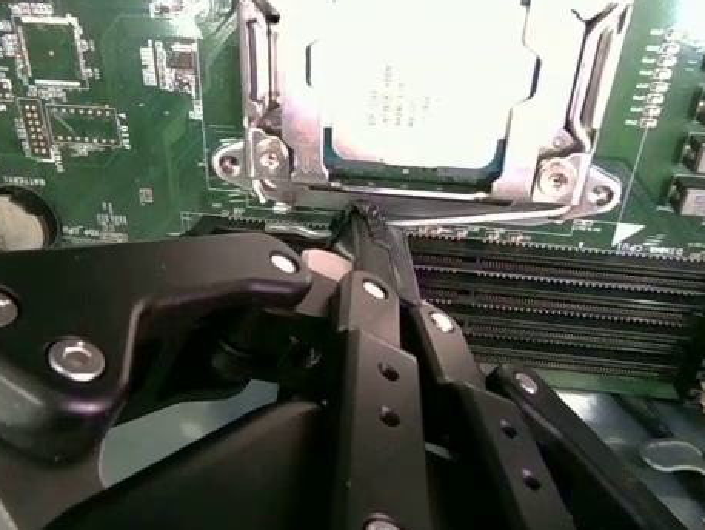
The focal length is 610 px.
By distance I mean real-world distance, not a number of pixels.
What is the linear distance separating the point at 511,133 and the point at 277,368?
78 mm

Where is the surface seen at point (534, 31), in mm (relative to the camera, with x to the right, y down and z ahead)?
(39, -50, 133)

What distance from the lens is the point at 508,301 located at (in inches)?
6.78

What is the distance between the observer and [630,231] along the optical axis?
16.0 cm

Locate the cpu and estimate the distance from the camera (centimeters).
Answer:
[428,67], 13.8 centimeters

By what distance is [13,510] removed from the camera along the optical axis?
6.1 centimetres

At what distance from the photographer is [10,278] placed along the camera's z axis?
0.08 metres

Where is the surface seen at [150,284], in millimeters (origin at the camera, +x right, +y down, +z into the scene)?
(-30, 3, 90)

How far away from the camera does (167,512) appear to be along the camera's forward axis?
0.06 metres

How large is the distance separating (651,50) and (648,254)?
5.2 centimetres

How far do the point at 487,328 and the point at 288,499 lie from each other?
0.12 metres

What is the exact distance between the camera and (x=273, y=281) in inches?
4.26

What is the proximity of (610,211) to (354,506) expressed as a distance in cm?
11.9

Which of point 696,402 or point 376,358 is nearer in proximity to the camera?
point 376,358

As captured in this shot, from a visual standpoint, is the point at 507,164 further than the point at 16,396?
Yes

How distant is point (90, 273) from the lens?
0.09 metres

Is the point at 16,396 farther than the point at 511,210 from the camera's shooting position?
No

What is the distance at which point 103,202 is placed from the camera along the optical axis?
17.4cm
